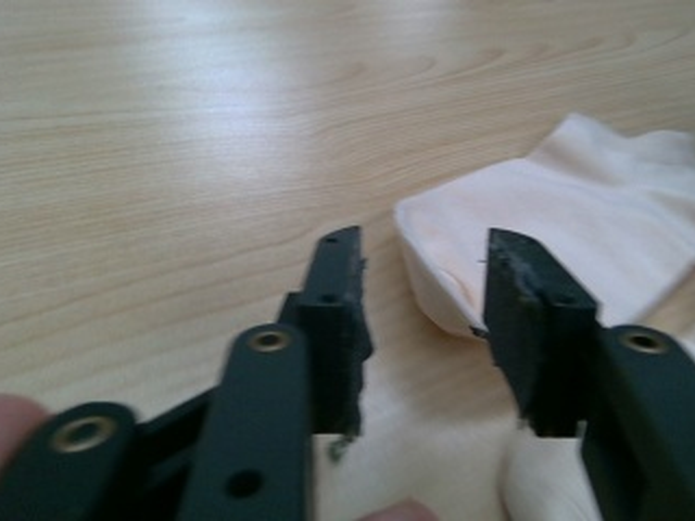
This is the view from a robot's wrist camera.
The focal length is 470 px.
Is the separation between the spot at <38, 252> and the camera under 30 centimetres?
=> yes
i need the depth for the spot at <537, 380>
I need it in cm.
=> 7.7 centimetres
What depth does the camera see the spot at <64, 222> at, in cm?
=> 15.6 centimetres
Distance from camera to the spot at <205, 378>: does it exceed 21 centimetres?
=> no
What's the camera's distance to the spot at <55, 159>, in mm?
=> 172 millimetres
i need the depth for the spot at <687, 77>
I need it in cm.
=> 28.7 centimetres
